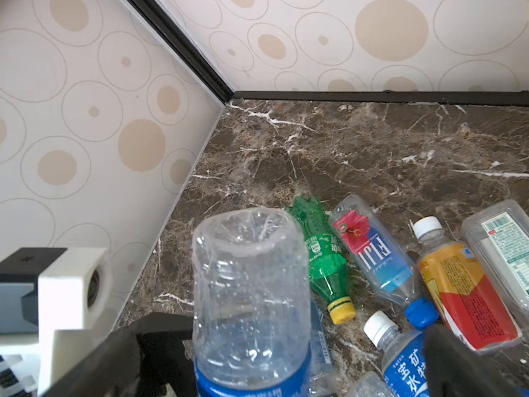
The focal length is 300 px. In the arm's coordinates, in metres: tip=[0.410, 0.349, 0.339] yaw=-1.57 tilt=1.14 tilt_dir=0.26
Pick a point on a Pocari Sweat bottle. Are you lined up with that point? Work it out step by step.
Pocari Sweat bottle: at (243, 377)
Where the gripper would land, going straight down: (425, 378)
Gap right in the image: about -0.046 m
Gap up in the image: about -0.006 m
Image right, in the arm's axes = (cos(yaw), sin(yaw)) = (cos(-1.57), sin(-1.57)) = (0.001, -1.000)
Image up, in the arm's axes = (-sin(yaw), cos(yaw)) = (1.000, 0.001)
Move = gap right * image right + gap up * image up = -0.046 * (0.001, -1.000) + (-0.006) * (1.000, 0.001) = (-0.006, 0.046) m
New position = tip + move = (0.410, 0.349) + (-0.006, 0.046) = (0.404, 0.395) m
Distance to move = sqrt((-0.006)^2 + 0.046^2) = 0.046 m
Lined up (within 0.02 m)? 0.046 >= 0.02, so no
